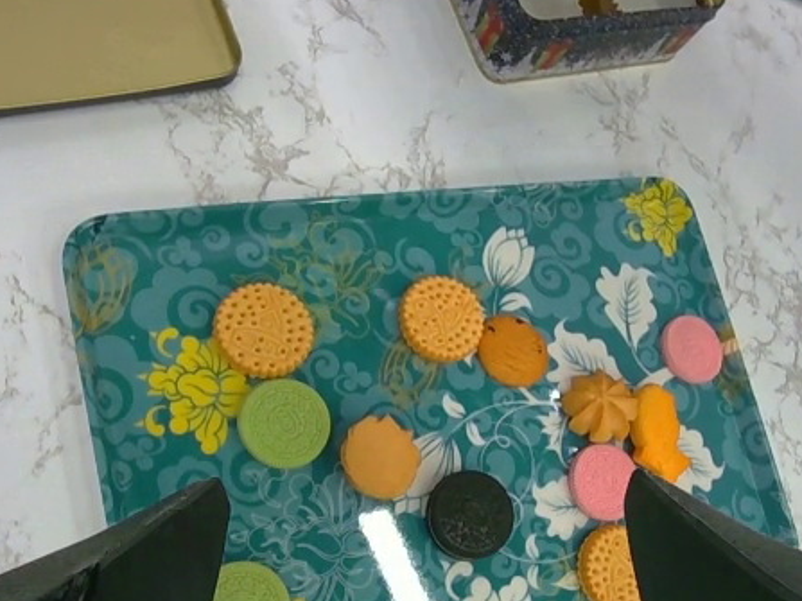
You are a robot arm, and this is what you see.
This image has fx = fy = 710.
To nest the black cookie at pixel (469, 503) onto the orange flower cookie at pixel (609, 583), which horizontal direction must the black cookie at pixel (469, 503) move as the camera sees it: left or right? Right.
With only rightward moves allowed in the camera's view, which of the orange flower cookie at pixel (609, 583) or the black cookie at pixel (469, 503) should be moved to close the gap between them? The black cookie.
